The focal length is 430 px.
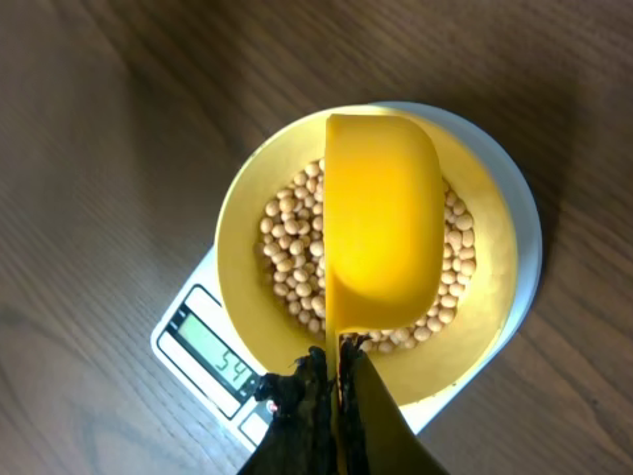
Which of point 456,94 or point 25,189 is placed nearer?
point 456,94

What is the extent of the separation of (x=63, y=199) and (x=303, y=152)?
208 mm

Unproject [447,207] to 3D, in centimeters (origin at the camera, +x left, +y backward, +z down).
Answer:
(-5.8, -18.8, -1.3)

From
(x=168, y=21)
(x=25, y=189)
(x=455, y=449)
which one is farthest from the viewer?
(x=25, y=189)

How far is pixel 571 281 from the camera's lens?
22.2 centimetres

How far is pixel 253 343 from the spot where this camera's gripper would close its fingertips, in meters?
0.092

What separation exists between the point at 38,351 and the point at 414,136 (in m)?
0.323

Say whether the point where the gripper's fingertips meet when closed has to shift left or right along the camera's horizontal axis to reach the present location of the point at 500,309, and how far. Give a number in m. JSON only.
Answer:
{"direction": "right", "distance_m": 0.067}

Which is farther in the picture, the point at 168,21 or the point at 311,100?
the point at 168,21

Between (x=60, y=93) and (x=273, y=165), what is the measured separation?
0.211 metres

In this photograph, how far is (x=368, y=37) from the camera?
0.243 metres

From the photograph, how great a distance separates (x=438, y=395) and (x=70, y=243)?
0.265 m

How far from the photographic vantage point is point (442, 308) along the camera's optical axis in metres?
0.195

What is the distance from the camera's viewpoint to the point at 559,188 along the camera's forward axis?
0.221 metres

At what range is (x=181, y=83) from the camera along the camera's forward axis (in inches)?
10.76

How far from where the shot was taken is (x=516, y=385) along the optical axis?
0.757ft

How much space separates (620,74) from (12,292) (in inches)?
16.12

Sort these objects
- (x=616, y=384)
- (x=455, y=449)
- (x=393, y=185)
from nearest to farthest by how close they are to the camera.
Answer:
1. (x=393, y=185)
2. (x=616, y=384)
3. (x=455, y=449)

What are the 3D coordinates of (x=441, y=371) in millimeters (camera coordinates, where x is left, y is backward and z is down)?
(-49, -167, 53)

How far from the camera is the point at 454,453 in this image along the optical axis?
24.0 cm

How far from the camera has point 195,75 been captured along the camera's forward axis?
27.0 centimetres

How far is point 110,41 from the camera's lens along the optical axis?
0.936 feet

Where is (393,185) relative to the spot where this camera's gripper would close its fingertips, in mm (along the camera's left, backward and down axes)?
(-17, -6, -47)

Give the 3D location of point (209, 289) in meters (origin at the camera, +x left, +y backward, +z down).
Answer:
(0.062, -0.250, 0.030)

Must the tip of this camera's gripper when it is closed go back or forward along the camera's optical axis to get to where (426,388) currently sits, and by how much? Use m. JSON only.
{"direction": "forward", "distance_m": 0.069}

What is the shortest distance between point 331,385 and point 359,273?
0.027m

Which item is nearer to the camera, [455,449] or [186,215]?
[455,449]
